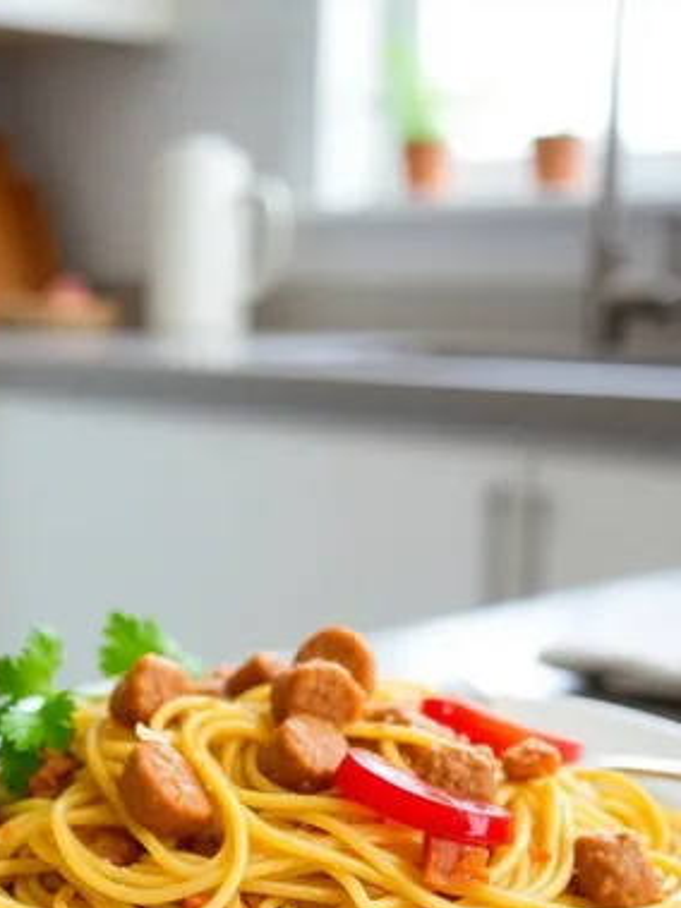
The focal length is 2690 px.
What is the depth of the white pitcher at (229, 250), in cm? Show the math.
Endpoints: (213, 133), (213, 341)
Real span: about 28.3 cm
Span in pixels = 341 - 133 = 208 px
Distance = focal length * real span / span in pixels = 2690 * 28.3 / 208 = 366.0 cm
